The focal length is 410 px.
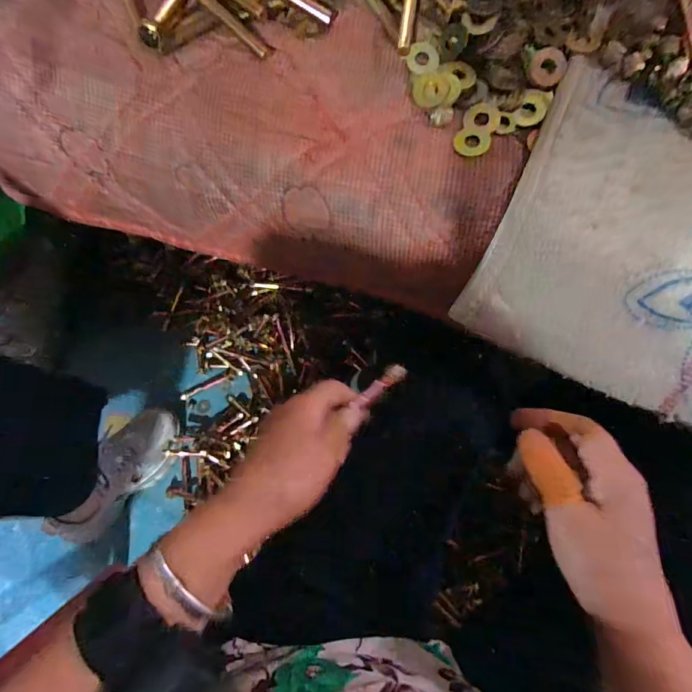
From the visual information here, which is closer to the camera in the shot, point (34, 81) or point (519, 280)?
point (519, 280)

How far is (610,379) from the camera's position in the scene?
281 mm

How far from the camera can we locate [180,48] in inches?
11.86

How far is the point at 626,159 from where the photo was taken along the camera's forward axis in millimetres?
275

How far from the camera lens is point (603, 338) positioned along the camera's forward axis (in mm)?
274

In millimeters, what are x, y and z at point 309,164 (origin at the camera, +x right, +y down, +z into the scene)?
(-26, -128, 289)

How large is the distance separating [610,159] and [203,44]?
0.299 m

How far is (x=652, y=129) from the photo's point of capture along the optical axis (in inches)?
10.97

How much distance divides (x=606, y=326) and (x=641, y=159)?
11.5 centimetres

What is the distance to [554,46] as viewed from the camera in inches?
11.41

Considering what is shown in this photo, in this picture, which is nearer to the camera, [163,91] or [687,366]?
[687,366]

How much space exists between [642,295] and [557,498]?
13.9 centimetres

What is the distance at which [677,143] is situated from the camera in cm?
27.8

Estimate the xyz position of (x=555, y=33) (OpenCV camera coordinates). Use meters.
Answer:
(0.150, -0.223, 0.293)

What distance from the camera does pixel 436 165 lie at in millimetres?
282

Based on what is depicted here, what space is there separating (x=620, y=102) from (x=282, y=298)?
1.757ft

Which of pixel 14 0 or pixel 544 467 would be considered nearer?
pixel 544 467

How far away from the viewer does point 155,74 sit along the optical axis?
0.982 feet

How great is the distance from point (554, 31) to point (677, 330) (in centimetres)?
22.6

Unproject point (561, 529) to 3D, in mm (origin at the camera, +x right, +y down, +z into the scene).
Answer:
(125, 106, 237)

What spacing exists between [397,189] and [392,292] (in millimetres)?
89
